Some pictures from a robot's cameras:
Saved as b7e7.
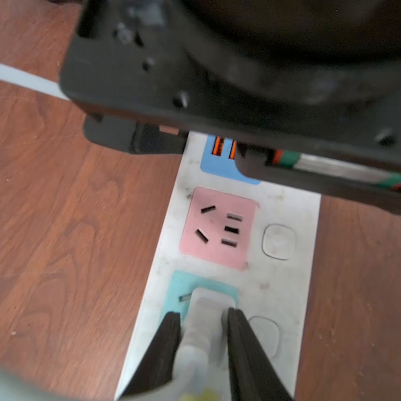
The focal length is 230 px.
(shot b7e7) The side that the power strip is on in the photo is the right.
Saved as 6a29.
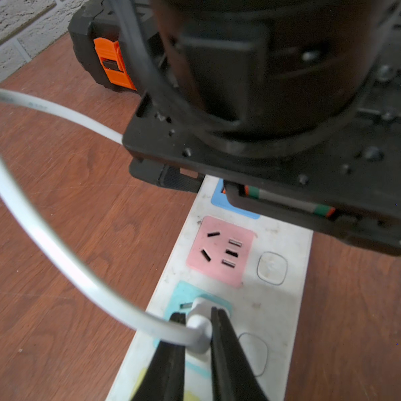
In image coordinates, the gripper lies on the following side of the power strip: left.
